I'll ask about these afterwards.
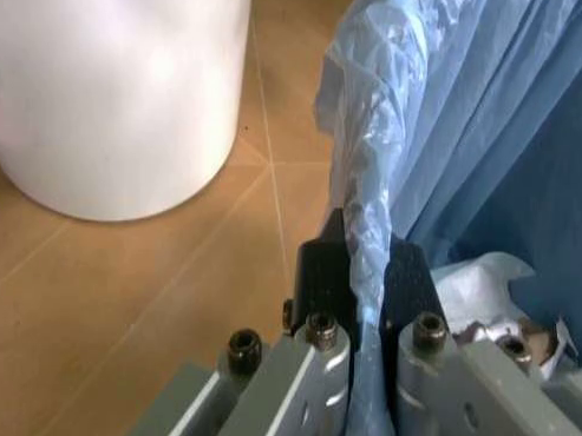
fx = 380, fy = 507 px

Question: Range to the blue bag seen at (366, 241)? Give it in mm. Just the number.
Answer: 103

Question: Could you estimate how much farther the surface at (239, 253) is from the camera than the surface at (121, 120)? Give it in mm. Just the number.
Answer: 112

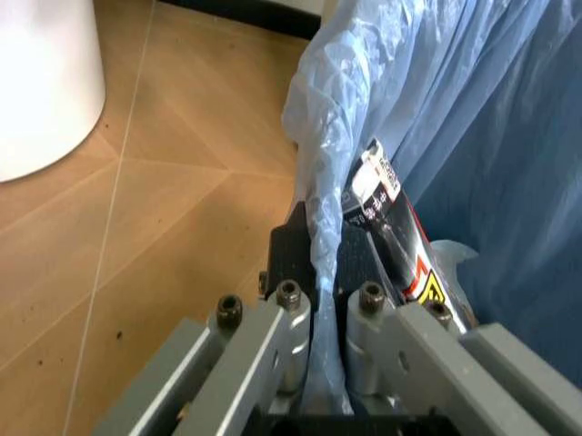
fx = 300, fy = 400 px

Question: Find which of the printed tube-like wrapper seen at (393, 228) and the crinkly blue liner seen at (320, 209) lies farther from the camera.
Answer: printed tube-like wrapper

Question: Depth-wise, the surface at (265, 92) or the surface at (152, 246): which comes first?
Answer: surface at (152, 246)

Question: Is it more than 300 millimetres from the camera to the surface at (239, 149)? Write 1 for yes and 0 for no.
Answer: 1

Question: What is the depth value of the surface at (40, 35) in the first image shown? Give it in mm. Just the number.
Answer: 345

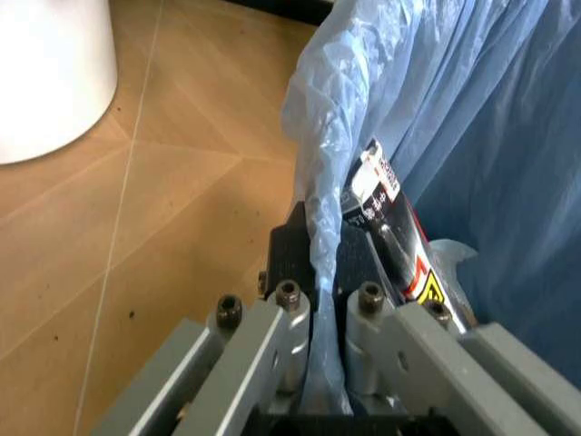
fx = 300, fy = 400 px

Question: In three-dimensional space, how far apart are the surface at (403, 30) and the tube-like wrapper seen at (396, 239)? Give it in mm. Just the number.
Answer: 73

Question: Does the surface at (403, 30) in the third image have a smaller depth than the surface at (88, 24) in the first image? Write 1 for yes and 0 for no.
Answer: 1

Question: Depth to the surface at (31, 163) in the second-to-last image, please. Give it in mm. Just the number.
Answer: 455

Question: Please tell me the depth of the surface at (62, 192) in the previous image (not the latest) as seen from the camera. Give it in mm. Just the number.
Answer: 468

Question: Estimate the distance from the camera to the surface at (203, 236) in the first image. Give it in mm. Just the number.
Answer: 533

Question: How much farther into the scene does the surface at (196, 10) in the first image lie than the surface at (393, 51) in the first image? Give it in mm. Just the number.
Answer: 270

